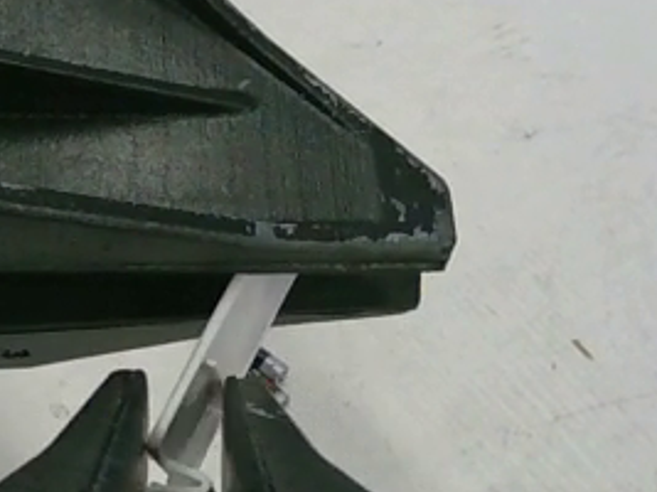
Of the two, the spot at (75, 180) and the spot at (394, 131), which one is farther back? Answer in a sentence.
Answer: Out of the spot at (75, 180) and the spot at (394, 131), the one further from the camera is the spot at (394, 131).
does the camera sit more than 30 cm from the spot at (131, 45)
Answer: Nope.
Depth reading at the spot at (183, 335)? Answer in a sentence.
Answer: The spot at (183, 335) lies at roughly 17.0 cm from the camera.
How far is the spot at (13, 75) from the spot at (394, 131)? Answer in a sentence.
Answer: The real-world distance between the spot at (13, 75) and the spot at (394, 131) is approximately 38.6 cm.
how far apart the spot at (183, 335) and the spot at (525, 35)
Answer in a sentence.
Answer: The distance of the spot at (183, 335) from the spot at (525, 35) is about 43.1 cm.
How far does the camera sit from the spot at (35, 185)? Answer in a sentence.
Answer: From the lens, the spot at (35, 185) is about 13.2 cm away.
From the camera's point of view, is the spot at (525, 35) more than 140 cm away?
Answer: Nope.
